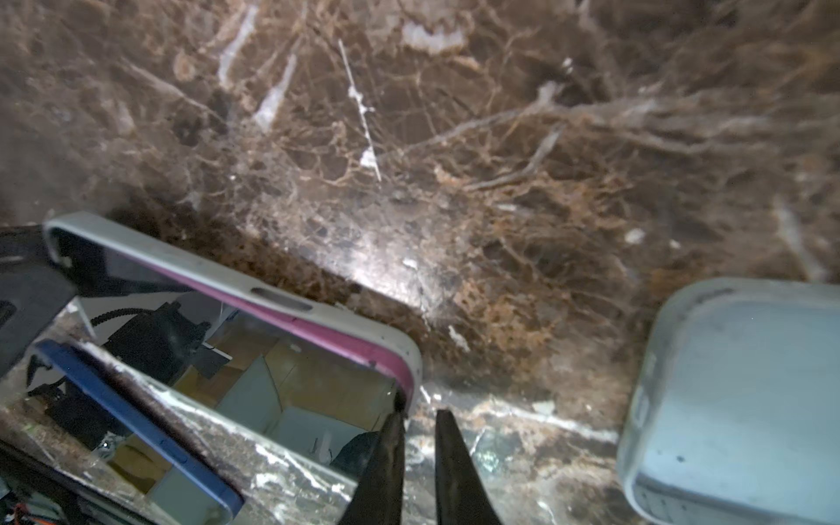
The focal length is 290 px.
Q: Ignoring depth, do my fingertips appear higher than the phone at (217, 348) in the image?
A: No.
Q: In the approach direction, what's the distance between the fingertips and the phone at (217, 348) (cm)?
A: Around 3 centimetres to go.
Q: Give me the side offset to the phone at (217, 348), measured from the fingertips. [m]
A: About 0.08 metres to the left.
